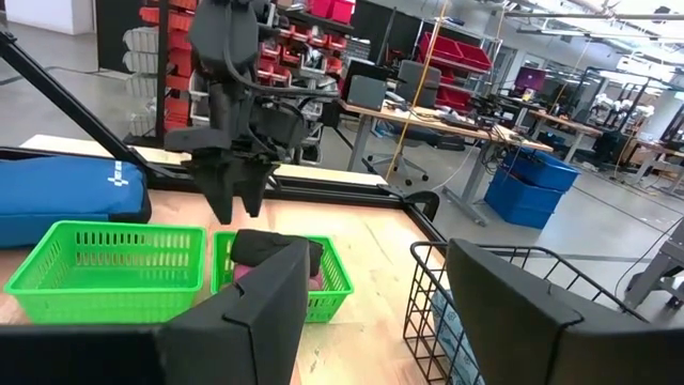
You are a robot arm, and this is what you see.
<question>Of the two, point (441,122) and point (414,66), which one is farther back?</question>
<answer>point (414,66)</answer>
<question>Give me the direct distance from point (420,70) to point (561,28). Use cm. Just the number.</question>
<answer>300</answer>
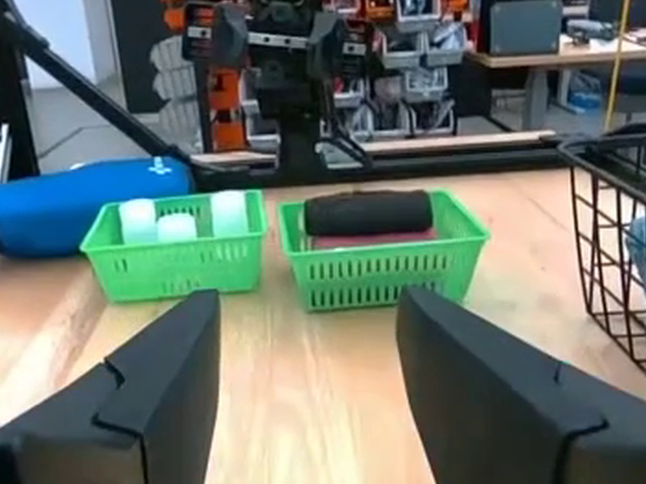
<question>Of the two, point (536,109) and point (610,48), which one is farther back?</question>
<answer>point (536,109)</answer>
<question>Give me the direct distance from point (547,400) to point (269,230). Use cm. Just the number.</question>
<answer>56</answer>
